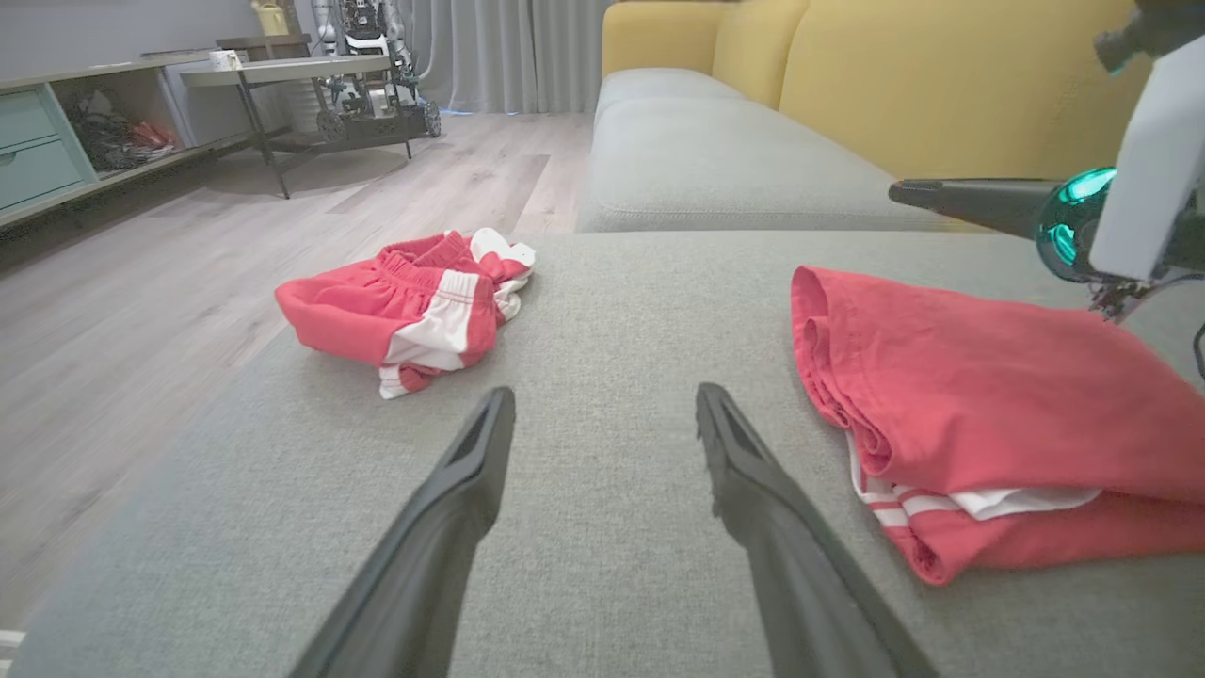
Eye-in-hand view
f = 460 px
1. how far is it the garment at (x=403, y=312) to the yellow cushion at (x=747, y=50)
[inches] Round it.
80 inches
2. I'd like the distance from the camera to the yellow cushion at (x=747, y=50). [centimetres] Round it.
183 centimetres
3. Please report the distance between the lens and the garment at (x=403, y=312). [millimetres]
276 millimetres
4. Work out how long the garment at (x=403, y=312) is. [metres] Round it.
0.17 metres
